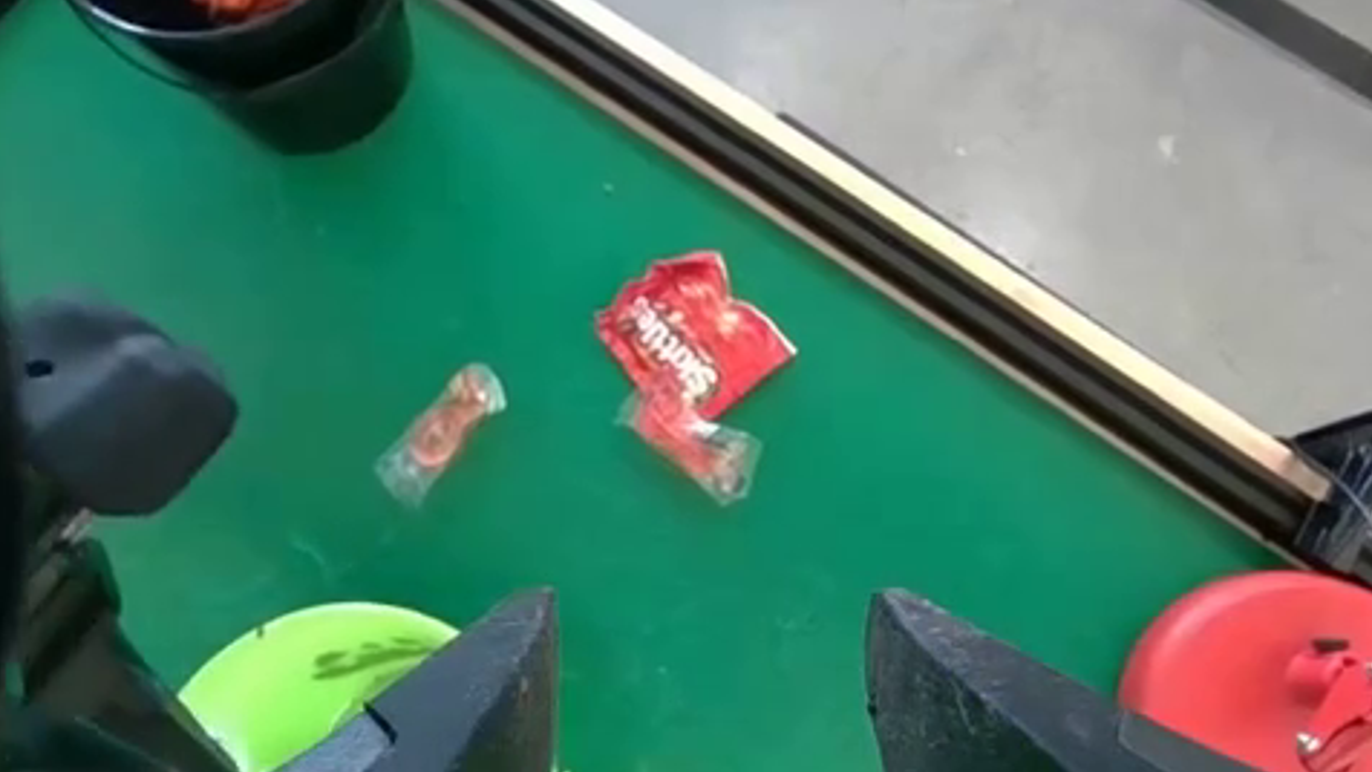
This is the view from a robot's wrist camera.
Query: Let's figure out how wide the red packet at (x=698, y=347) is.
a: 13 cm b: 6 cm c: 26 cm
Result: b
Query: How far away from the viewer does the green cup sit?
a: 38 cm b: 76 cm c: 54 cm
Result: a
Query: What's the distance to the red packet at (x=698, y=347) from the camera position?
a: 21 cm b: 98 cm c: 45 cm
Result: c
